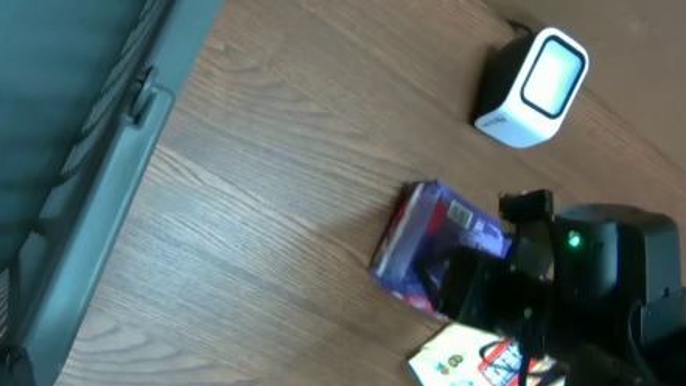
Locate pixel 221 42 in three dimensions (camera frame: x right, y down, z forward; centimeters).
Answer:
(-12.1, -14.9, 49.3)

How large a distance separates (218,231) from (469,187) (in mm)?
322

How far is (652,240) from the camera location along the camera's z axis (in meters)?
0.340

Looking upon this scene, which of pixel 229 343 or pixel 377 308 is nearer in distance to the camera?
pixel 229 343

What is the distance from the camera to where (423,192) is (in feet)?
1.829

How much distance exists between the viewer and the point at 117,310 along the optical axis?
0.424 m

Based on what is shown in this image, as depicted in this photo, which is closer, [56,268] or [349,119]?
[56,268]

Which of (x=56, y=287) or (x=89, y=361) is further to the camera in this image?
(x=89, y=361)

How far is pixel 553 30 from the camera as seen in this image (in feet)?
1.966

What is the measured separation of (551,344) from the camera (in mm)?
394

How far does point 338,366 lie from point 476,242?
0.637 ft

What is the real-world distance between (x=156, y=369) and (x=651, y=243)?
395mm

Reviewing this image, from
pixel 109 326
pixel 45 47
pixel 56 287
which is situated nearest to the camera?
pixel 56 287

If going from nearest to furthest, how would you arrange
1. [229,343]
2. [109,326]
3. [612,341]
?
[612,341]
[109,326]
[229,343]

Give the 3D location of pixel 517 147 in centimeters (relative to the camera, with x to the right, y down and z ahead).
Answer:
(22.1, -5.9, 67.4)

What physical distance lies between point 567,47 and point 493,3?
4.84 inches

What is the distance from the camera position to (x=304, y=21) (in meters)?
0.543

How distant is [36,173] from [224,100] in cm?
18.6

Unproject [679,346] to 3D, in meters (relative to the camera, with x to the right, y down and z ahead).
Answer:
(0.221, 0.101, 0.356)

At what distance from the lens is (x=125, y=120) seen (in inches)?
7.22

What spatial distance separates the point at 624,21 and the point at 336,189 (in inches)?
15.96

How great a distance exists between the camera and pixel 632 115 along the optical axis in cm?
79.4

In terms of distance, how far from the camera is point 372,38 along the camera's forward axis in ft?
1.923
